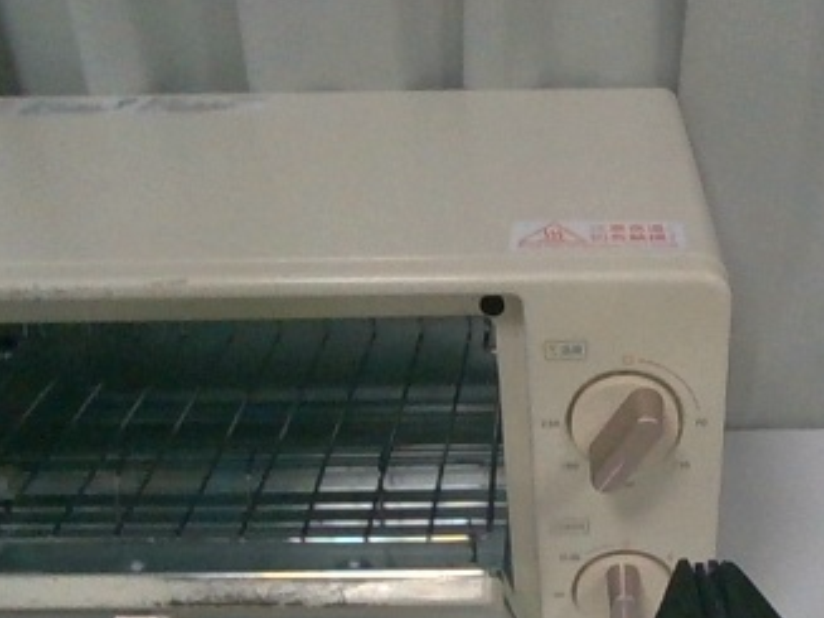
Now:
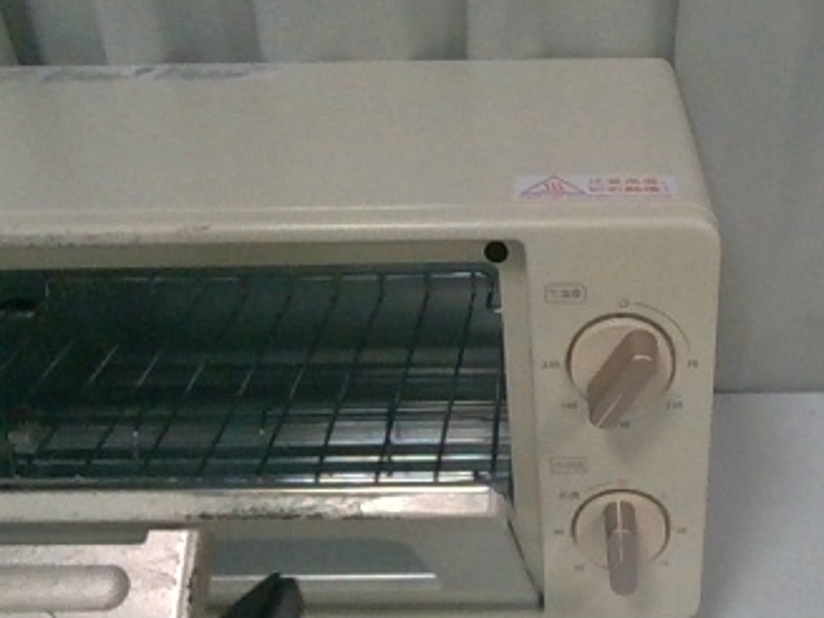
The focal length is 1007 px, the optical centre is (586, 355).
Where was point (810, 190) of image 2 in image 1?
[820, 222]
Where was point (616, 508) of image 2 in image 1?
[619, 571]
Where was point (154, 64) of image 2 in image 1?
[137, 94]
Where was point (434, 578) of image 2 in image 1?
out of view
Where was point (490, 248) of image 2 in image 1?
[485, 302]
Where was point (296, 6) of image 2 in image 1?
[284, 34]
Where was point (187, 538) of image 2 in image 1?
out of view
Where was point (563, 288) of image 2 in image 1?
[563, 345]
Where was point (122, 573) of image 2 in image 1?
out of view
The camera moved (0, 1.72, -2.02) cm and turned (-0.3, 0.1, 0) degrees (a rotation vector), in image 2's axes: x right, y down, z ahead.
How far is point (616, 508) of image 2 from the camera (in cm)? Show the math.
In image 1: (619, 571)
Lens distortion: small
With the camera's turn undone = (619, 571) rotated by (0.3, -0.1, 0) degrees = (617, 565)
Disparity in y = 565 − 508 = 57 px
Pixels from centre = 565 − 355 = 210 px
Depth = (focal length × move down − pixels from centre × move ahead) / disparity = (1007 × 1.72 − 210 × (-2.02)) / 57 = (1732.04 − (-424.2)) / 57 = 2156.24 / 57 = 37.8 cm
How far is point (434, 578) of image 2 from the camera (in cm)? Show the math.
In image 1: out of view, so can't triangulate
Depth ≈ 39.0 cm
